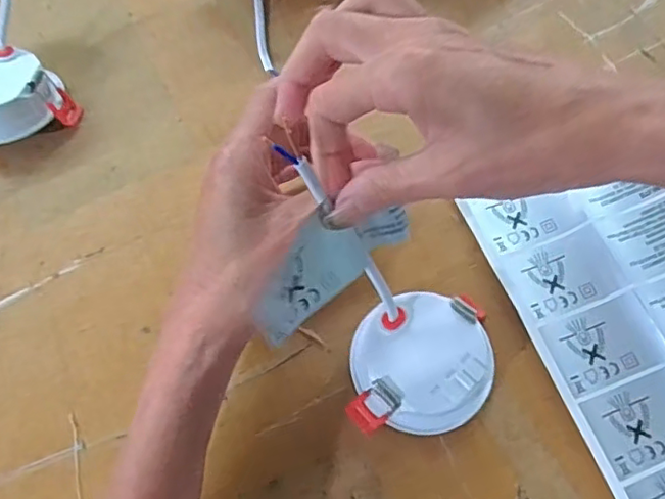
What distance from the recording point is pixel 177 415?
249 mm

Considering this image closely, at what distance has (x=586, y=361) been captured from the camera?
314 millimetres

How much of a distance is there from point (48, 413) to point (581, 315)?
28.9 centimetres

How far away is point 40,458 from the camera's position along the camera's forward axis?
31.7cm

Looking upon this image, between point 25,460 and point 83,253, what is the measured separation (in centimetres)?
11.7

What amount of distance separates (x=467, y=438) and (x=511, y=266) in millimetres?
96

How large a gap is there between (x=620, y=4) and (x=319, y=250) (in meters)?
0.301

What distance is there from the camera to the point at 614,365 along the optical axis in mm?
313

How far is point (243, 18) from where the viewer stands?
16.60 inches

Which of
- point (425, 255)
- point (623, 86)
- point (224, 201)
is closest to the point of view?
point (623, 86)

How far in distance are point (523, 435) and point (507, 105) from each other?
0.175 metres

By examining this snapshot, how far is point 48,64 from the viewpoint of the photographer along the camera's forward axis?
0.415m

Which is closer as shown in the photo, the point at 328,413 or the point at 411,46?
the point at 411,46

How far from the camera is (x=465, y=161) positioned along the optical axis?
219mm

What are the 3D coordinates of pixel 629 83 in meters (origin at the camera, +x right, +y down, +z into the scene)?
(0.103, -0.057, 0.210)

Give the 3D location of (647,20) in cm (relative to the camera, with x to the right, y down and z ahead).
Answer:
(21.0, -15.2, 40.5)

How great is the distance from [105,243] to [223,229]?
127mm

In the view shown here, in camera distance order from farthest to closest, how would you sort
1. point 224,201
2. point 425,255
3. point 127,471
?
point 425,255
point 224,201
point 127,471

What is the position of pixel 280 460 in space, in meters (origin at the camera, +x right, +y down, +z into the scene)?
(-0.026, 0.106, 0.305)

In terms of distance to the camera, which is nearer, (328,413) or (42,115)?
(328,413)

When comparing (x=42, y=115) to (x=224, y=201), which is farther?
(x=42, y=115)

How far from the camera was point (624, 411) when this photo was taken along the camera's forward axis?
0.995 feet

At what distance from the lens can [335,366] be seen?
1.062 feet
